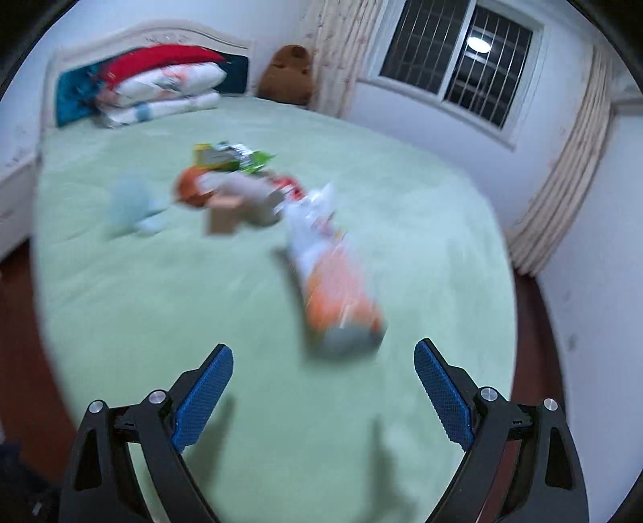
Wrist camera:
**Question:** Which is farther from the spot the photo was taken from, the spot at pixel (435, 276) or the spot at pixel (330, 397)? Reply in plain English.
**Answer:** Comparing the spot at pixel (435, 276) with the spot at pixel (330, 397), the object at greater depth is the spot at pixel (435, 276).

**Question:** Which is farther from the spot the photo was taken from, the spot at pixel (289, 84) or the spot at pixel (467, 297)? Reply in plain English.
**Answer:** Comparing the spot at pixel (289, 84) with the spot at pixel (467, 297), the object at greater depth is the spot at pixel (289, 84).

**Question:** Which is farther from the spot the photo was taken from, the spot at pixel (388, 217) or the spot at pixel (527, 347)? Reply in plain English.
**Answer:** Comparing the spot at pixel (388, 217) with the spot at pixel (527, 347), the object at greater depth is the spot at pixel (527, 347).

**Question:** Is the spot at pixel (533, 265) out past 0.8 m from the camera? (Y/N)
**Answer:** Y.

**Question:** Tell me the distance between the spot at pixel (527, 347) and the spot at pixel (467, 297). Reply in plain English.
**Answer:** The estimated distance from the spot at pixel (467, 297) to the spot at pixel (527, 347) is 1.313 m.

